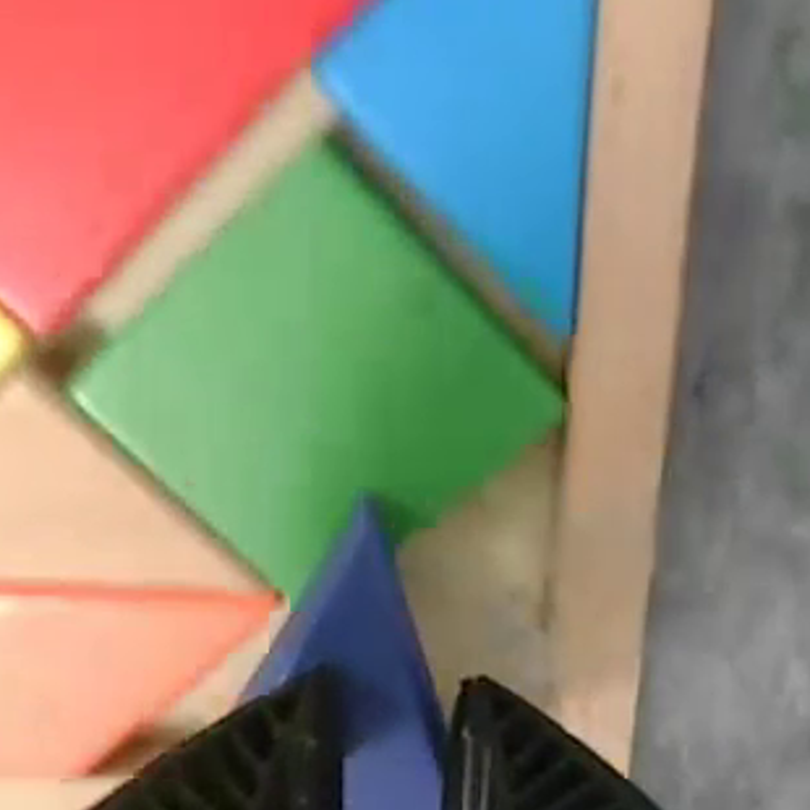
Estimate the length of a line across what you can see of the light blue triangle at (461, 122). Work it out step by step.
True span ~ 2.3 cm
Edge pixels: (337, 114), (587, 131)
Apparent span = sqrt((587 - 337)**2 + (131 - 114)**2) = 251 px
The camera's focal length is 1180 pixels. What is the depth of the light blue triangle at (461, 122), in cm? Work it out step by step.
Depth = focal length * true span / apparent span = 1180 * 2.3 / 251 = 10.8 cm
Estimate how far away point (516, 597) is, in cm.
13.5
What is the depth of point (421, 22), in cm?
10.7
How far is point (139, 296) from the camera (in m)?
0.121
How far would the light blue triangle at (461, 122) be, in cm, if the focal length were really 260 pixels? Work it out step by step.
Depth = focal length * true span / apparent span = 260 * 2.3 / 251 = 2.4 cm
